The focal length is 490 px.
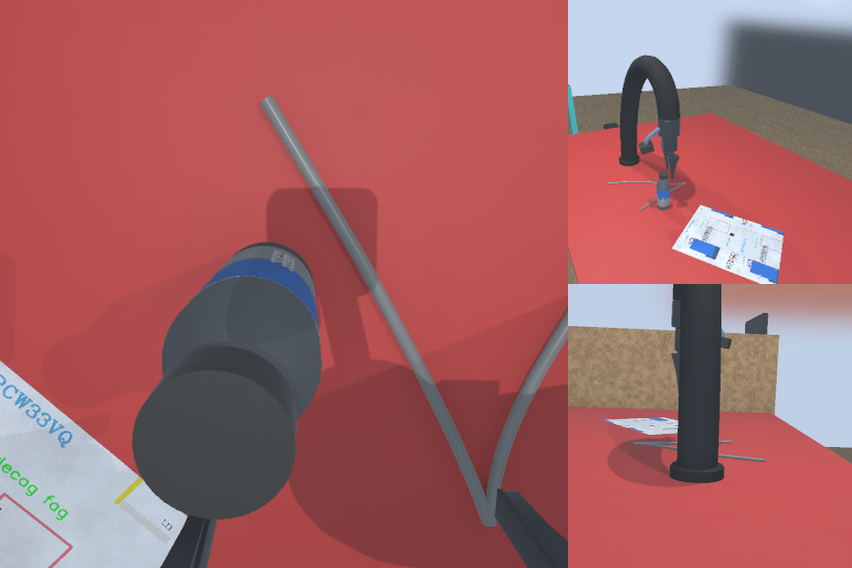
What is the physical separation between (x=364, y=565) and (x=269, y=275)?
187mm

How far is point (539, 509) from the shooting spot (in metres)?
0.240

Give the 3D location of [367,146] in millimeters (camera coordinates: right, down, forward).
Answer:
(36, -59, 208)

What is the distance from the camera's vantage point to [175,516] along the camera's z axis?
0.248 meters

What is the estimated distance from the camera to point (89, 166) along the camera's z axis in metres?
0.214

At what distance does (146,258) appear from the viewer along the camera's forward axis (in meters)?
0.222

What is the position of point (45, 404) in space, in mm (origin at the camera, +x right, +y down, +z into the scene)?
(-115, 58, 238)

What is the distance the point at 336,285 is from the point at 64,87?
0.144m

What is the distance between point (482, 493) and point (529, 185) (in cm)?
14.6

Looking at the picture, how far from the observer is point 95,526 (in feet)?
0.823

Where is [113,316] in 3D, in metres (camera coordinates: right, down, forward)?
(-0.079, 0.015, 0.228)

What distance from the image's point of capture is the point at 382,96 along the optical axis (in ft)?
0.667

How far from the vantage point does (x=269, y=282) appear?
0.136m

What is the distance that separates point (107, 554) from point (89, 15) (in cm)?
25.6

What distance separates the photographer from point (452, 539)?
24.5 cm

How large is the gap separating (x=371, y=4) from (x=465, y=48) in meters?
0.043

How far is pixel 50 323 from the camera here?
0.230 meters

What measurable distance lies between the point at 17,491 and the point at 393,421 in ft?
0.629
